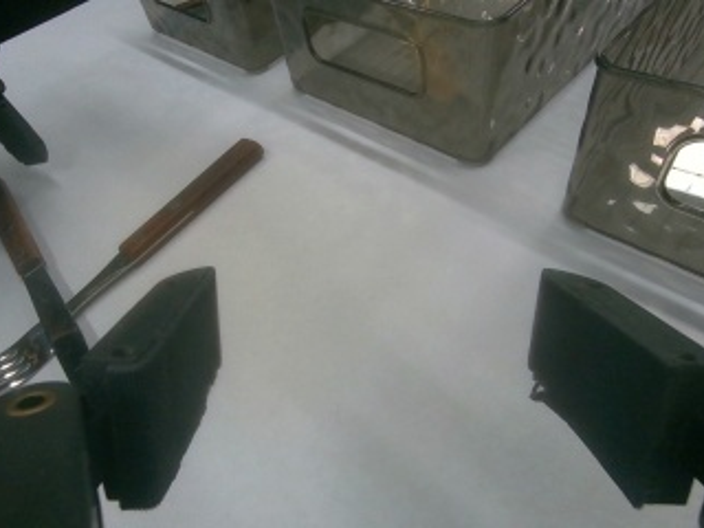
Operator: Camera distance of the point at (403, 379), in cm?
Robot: 18.9 cm
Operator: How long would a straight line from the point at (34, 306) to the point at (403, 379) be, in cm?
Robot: 18.8 cm
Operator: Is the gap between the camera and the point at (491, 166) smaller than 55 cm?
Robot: yep
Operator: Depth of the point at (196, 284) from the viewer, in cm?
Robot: 8.6 cm
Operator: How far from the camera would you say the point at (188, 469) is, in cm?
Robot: 17.8 cm
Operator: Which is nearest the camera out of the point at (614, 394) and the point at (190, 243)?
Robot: the point at (614, 394)
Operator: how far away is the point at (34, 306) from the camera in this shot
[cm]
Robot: 23.3 cm
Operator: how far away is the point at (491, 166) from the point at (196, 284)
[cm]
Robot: 20.3 cm
